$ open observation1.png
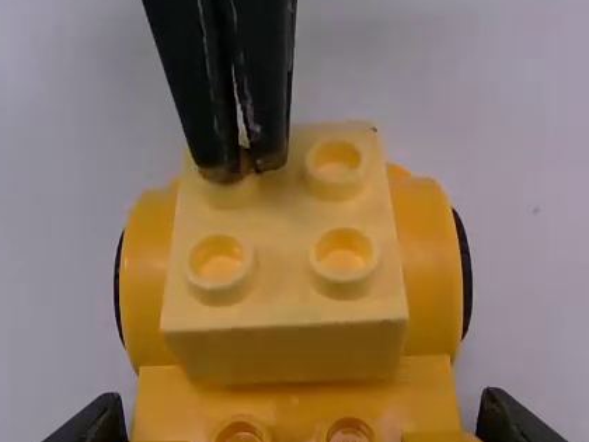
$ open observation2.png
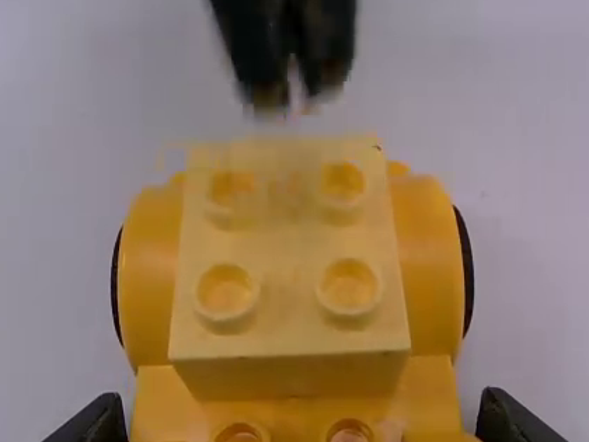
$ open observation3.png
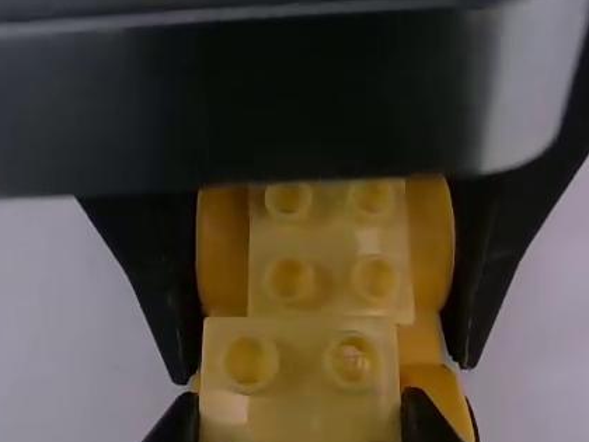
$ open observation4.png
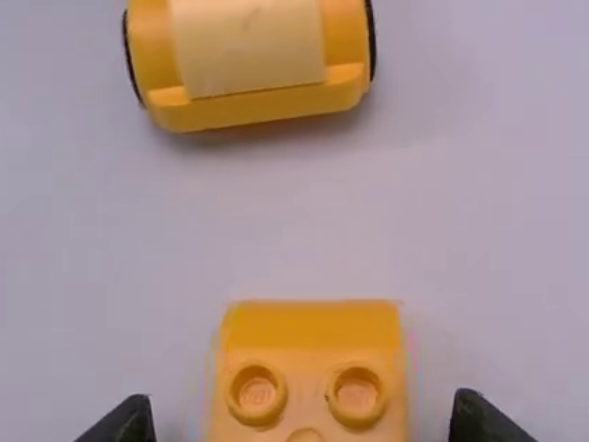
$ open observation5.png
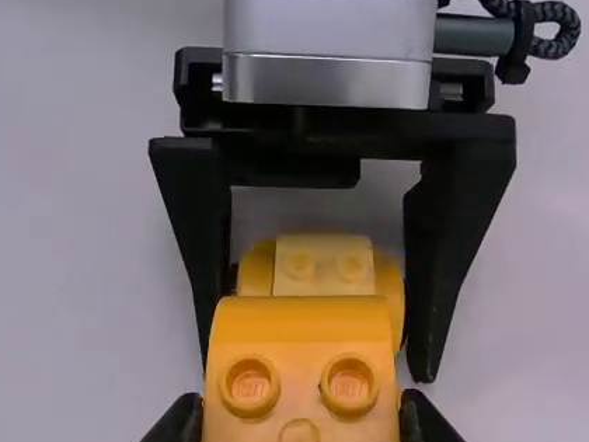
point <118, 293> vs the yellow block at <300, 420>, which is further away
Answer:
point <118, 293>
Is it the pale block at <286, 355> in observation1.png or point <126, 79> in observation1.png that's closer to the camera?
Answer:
the pale block at <286, 355> in observation1.png
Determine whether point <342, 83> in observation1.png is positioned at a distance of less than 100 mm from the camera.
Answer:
nope
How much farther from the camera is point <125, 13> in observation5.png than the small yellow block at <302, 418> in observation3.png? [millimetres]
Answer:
228 mm
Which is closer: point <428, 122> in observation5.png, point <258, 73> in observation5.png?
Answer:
point <258, 73> in observation5.png
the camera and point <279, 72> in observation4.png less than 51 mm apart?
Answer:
nope
